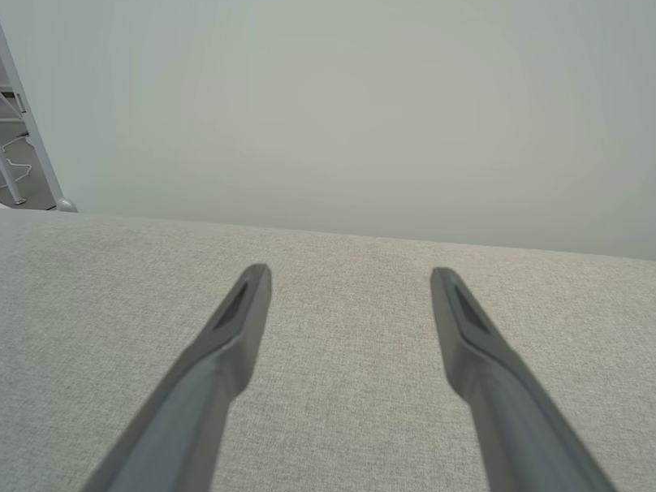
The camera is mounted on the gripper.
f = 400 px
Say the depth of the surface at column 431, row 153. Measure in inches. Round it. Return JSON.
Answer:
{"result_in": 22}
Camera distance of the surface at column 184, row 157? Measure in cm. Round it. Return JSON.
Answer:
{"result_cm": 66}
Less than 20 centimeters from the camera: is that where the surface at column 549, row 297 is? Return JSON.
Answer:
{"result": false}
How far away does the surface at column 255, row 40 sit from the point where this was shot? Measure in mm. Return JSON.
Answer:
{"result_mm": 535}
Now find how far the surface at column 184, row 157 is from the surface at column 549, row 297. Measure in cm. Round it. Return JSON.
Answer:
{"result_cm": 57}
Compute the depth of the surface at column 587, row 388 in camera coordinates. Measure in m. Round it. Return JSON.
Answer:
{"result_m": 0.26}
